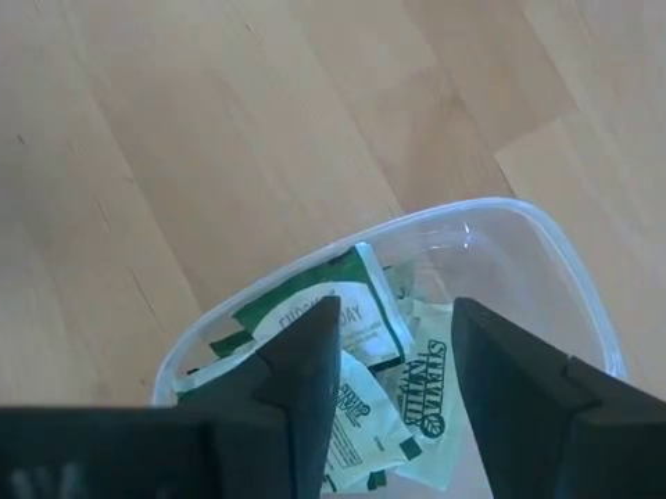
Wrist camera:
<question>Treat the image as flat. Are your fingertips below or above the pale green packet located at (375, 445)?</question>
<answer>Above</answer>
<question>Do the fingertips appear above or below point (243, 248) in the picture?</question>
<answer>Below</answer>
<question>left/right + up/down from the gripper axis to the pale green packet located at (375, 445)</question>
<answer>Left: 0.004 metres and down: 0.061 metres</answer>
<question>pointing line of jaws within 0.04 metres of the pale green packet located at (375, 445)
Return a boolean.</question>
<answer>False</answer>
